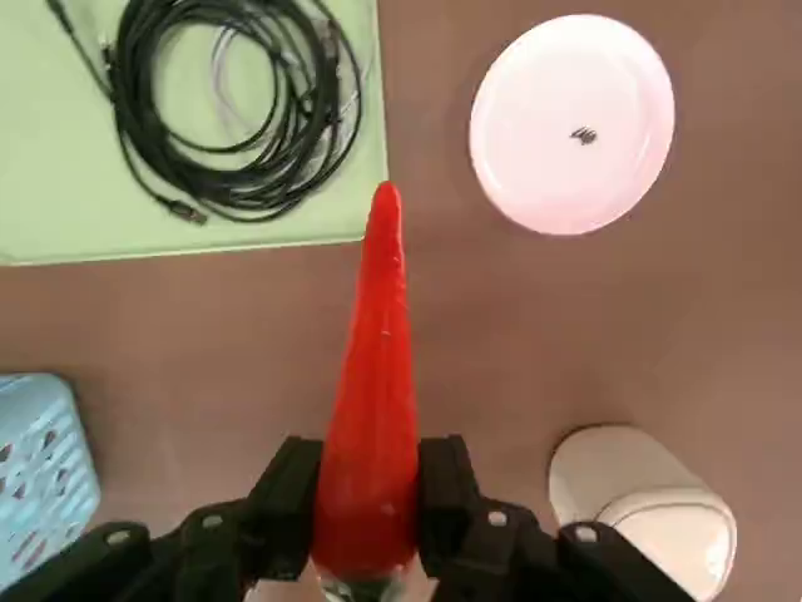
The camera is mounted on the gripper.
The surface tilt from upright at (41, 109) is 89 degrees.
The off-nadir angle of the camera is 17 degrees.
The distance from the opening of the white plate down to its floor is 1.2 cm.
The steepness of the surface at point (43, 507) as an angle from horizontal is 83 degrees.
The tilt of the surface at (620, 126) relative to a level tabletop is 2 degrees.
